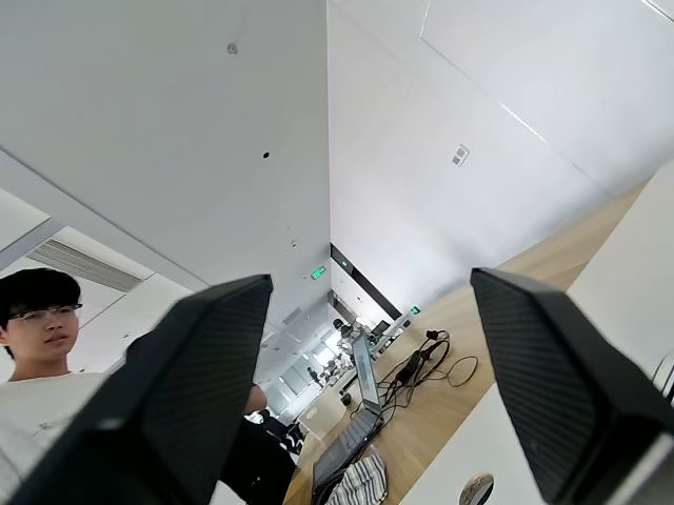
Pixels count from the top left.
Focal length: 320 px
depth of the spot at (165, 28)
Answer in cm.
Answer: 107.5 cm.
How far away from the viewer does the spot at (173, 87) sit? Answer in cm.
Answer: 121.4 cm or so.
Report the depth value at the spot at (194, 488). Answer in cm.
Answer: Close to 6.1 cm.
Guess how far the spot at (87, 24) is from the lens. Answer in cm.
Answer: It's 92.9 cm away.
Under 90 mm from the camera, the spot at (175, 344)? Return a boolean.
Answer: True
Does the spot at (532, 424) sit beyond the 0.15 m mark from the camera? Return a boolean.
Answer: False
